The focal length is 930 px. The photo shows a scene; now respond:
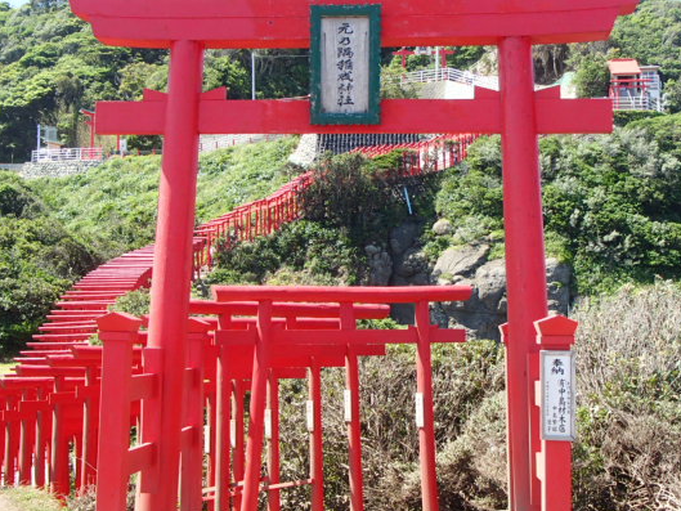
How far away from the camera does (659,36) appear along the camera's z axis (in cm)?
4754

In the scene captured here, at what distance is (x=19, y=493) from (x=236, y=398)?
8.65 feet

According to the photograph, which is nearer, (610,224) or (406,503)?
(406,503)

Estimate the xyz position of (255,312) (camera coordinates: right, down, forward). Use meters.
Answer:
(-0.89, 0.59, 9.70)

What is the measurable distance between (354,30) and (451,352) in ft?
24.0

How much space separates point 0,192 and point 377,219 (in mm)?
12769

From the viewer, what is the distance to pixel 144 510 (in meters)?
6.54

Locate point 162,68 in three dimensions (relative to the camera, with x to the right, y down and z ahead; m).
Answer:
(-8.98, -9.43, 46.56)

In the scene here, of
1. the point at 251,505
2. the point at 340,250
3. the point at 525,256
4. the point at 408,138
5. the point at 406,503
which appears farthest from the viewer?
the point at 408,138

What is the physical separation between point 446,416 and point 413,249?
12.2 metres

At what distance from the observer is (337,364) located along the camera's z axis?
32.7ft

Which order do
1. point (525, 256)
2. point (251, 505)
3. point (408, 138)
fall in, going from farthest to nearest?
point (408, 138) → point (251, 505) → point (525, 256)

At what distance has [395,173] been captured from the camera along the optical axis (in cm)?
2595

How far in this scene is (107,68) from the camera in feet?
175

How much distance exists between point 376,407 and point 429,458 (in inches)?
143

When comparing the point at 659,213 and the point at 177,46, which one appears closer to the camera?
the point at 177,46

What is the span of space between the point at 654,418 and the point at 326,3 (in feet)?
17.0

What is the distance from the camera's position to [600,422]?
31.2 ft

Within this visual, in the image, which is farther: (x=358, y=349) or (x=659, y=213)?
(x=659, y=213)

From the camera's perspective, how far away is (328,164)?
2523cm

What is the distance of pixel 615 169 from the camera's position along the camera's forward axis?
85.5 ft

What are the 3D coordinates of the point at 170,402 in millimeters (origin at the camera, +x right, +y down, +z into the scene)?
(-1217, 1051, 6624)

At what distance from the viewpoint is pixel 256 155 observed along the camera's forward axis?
32.4 metres
